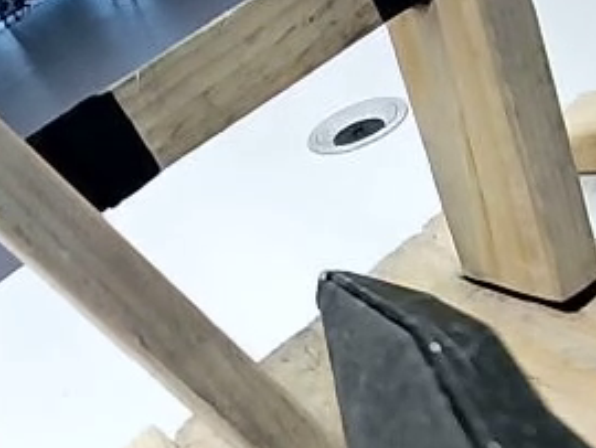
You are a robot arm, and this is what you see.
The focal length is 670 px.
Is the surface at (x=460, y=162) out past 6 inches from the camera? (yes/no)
Yes.
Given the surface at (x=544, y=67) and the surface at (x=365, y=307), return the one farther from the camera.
The surface at (x=544, y=67).
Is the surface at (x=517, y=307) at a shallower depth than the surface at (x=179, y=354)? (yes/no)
No.
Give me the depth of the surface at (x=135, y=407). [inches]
Approximately 10.8 inches.
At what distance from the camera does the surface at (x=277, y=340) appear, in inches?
Approximately 11.0 inches.
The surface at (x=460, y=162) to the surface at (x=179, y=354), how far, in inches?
Approximately 4.2 inches.
